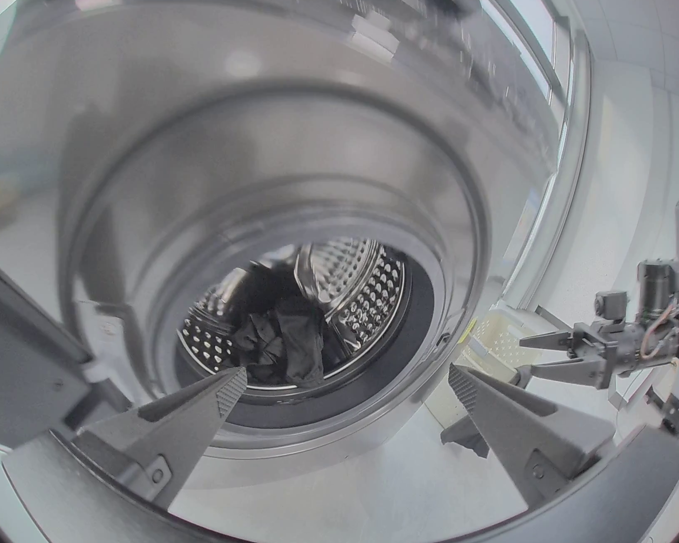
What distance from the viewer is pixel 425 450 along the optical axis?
1.721 ft

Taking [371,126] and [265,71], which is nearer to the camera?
[265,71]

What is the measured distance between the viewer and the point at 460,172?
5.92 inches

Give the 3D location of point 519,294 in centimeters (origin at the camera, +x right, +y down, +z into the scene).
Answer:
(164.7, 23.6, 162.7)

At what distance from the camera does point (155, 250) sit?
9.8cm

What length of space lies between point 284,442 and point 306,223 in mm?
351

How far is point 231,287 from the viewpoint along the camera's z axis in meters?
0.451

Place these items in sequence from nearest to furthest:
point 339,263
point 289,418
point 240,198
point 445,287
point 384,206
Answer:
point 240,198, point 384,206, point 445,287, point 289,418, point 339,263

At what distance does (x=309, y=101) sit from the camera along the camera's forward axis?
90 mm

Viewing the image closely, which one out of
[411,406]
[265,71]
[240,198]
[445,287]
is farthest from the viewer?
[411,406]

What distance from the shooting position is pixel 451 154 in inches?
5.40

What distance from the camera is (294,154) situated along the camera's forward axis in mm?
104

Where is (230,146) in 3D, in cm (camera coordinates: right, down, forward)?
(-5.3, -6.0, 8.8)

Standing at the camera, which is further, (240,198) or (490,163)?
(490,163)

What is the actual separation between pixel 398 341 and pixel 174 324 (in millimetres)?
280

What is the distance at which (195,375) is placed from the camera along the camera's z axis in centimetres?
21.7

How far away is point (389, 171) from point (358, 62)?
69 millimetres

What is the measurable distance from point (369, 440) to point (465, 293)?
0.410 metres

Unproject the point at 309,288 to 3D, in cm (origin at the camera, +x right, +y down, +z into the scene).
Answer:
(-7.1, 4.1, 51.2)

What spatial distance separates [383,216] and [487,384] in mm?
115

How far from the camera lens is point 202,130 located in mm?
78

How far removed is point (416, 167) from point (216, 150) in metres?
0.126

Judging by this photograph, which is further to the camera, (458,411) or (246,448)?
(458,411)
